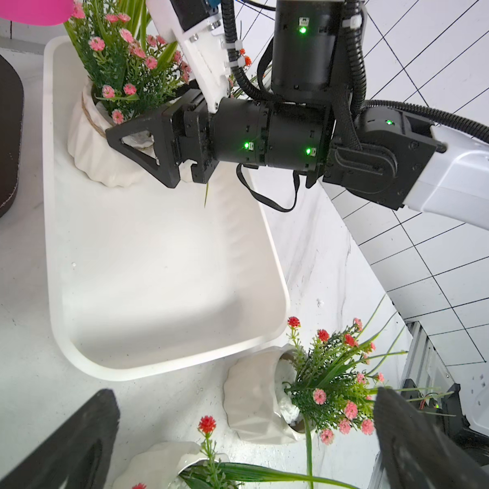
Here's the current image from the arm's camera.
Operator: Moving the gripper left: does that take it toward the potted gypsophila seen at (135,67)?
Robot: yes
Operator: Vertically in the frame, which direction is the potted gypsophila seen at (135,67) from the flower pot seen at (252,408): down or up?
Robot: up
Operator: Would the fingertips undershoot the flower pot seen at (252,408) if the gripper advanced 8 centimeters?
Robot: yes
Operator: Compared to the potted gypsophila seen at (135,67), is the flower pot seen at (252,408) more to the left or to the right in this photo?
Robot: right
